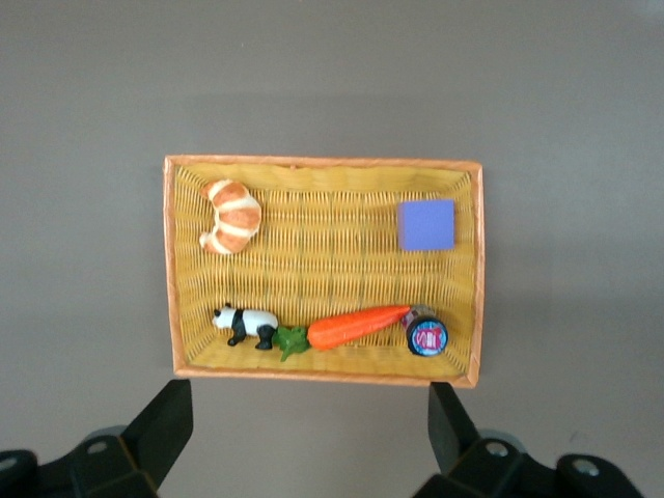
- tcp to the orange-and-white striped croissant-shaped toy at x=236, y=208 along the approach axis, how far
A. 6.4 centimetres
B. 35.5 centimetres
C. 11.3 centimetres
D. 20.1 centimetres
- B.
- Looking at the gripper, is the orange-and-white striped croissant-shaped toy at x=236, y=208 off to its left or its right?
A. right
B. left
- B.
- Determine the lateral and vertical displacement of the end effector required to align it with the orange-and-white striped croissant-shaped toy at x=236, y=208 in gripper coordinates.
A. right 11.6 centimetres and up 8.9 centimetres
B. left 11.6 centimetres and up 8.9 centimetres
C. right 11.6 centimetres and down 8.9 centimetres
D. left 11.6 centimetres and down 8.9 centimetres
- B.
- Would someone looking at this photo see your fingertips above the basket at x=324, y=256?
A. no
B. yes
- A.
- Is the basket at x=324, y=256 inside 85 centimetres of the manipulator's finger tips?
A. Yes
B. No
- A.
